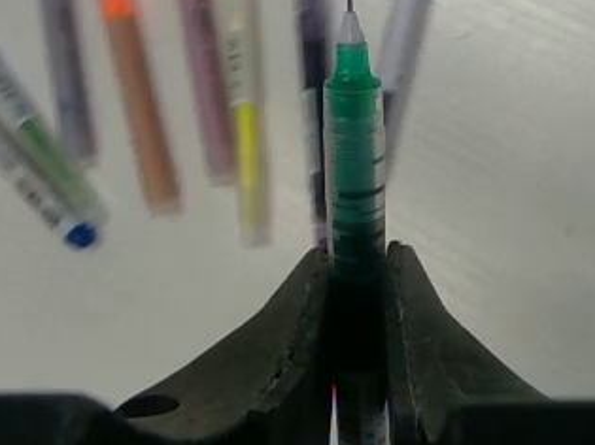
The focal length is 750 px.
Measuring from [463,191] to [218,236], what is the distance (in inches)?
3.82

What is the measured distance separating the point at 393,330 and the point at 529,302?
155mm

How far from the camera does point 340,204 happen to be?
12.4cm

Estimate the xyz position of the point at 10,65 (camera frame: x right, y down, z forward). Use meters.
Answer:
(-0.120, -0.067, 0.327)

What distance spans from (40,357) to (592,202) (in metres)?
0.235

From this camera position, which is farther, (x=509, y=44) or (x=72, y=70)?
(x=72, y=70)

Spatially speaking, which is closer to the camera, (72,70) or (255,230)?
(255,230)

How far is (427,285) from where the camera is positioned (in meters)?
0.118

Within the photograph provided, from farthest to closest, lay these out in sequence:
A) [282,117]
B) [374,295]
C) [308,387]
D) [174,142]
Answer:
[174,142] → [282,117] → [374,295] → [308,387]

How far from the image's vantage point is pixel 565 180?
0.232 metres

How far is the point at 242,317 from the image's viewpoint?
28.9 cm

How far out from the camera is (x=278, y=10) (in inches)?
10.65

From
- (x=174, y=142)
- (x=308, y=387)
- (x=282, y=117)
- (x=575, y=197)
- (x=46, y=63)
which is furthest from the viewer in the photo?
(x=46, y=63)

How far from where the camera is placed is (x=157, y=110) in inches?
11.68

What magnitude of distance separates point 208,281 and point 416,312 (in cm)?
19.5

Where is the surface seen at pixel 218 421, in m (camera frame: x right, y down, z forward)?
(-0.007, 0.018, 0.070)

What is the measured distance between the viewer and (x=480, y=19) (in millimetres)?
239

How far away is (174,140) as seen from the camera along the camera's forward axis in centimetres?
29.5

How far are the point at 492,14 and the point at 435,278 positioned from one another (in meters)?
0.091

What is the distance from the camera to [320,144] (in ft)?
0.880

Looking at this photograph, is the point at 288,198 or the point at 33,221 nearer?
the point at 288,198

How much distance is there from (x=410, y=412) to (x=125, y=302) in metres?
0.253

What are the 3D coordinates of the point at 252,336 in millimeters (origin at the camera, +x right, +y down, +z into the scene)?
(-6, 15, 100)
